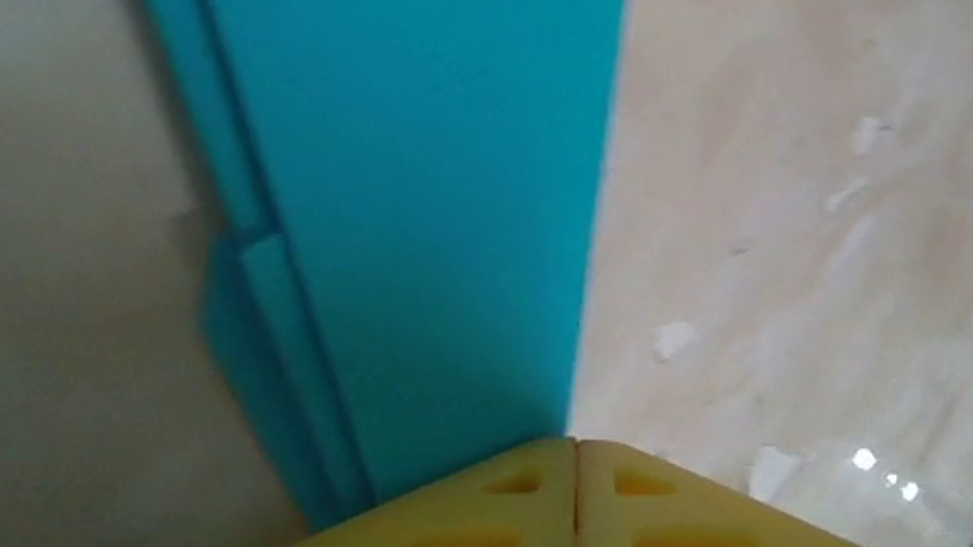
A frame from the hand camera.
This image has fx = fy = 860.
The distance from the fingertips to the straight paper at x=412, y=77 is 1.9 inches.
